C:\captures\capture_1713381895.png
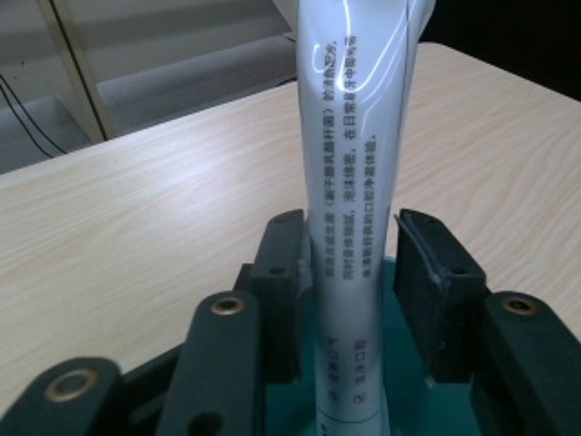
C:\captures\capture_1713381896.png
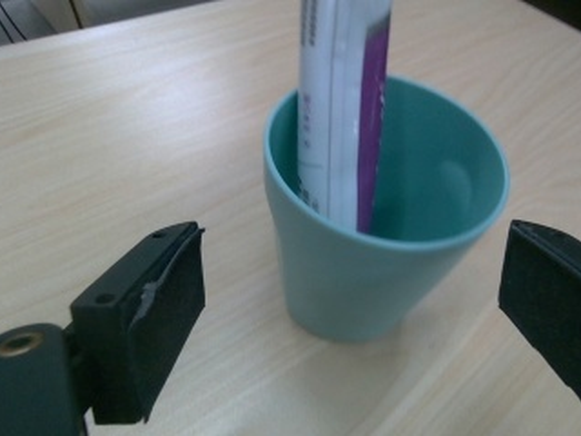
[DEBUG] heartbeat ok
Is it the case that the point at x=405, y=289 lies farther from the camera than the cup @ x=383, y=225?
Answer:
No
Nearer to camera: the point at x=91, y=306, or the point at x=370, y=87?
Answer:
The point at x=91, y=306
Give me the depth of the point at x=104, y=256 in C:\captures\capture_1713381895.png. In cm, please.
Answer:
25.6 centimetres
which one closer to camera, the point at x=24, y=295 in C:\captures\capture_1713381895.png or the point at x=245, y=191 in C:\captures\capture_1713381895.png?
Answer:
The point at x=24, y=295 in C:\captures\capture_1713381895.png
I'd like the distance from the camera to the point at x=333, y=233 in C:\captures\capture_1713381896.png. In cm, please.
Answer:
12.4 centimetres
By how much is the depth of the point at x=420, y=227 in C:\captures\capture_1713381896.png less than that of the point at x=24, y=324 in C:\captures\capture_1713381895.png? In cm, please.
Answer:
3.2 centimetres
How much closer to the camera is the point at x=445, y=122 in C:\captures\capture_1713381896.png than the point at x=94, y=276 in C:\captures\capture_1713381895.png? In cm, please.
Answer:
8.0 centimetres
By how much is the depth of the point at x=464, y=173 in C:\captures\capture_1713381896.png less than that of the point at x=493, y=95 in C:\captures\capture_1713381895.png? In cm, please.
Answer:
25.5 centimetres
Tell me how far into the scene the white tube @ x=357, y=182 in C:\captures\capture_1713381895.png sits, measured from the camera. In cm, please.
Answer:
8.0 centimetres
